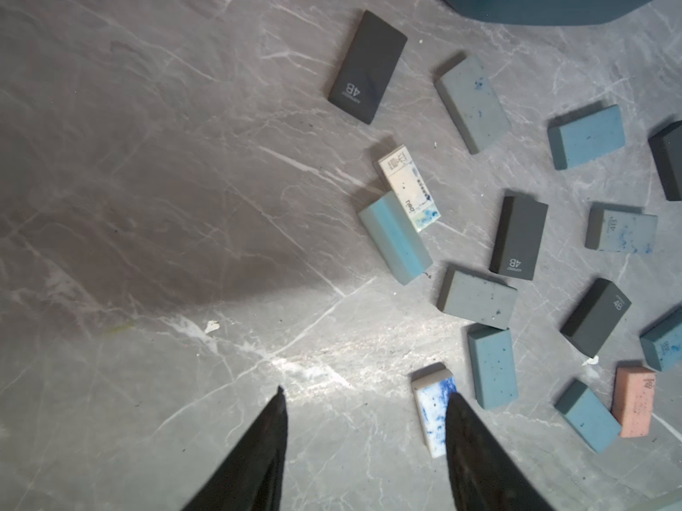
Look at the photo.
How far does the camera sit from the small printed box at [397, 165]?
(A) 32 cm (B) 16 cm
(B)
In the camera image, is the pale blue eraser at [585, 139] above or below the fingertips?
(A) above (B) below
(A)
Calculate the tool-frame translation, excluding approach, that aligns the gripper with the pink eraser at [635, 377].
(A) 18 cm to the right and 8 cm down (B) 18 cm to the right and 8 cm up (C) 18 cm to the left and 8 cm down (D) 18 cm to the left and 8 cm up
(A)
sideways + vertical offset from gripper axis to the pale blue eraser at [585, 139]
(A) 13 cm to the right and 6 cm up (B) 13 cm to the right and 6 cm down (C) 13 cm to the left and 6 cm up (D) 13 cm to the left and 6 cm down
(A)
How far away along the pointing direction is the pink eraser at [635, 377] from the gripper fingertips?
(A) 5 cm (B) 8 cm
(B)
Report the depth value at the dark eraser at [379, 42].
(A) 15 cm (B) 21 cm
(A)
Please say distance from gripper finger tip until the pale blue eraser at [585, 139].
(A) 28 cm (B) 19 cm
(B)
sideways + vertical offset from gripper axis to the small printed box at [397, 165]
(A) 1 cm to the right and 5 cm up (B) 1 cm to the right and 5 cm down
(A)
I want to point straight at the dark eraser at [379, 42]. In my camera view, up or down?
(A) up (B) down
(A)
